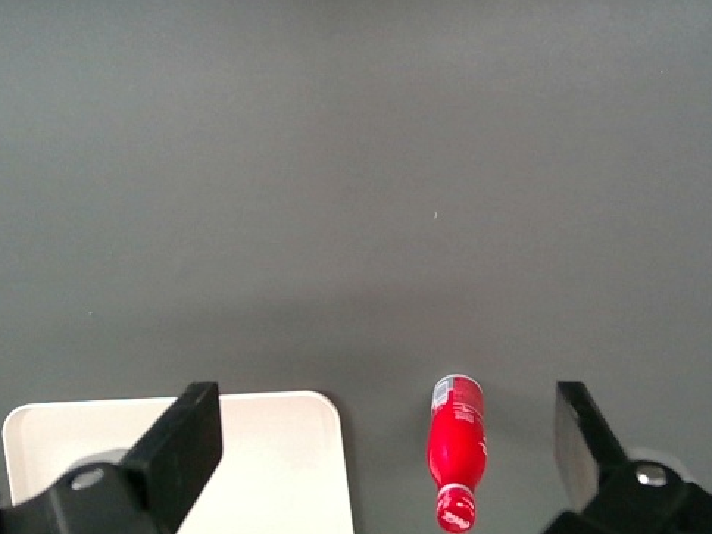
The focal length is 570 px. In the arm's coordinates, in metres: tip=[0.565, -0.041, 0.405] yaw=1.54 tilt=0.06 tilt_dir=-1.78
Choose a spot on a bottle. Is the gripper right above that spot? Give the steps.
Bottle: pixel (458, 436)
Spot straight below the gripper: (434, 201)
Offset right in the image ≈ 0.020 m
Offset up in the image ≈ -0.186 m
Image right, in the arm's axes = (cos(yaw), sin(yaw)) = (cos(1.54), sin(1.54)) = (0.031, 1.000)
Image up, in the arm's axes = (-sin(yaw), cos(yaw)) = (-1.000, 0.031)
Move = offset right · image right + offset up · image up = 0.020 · (0.031, 1.000) + (-0.186) · (-1.000, 0.031) = (0.187, 0.014) m
Target = tip + move = (0.565, -0.041) + (0.187, 0.014) = (0.752, -0.027) m
Distance to move = √(0.187² + 0.014²) = 0.188 m
Lined up (within 0.02 m)? 0.188 ≥ 0.02, so no
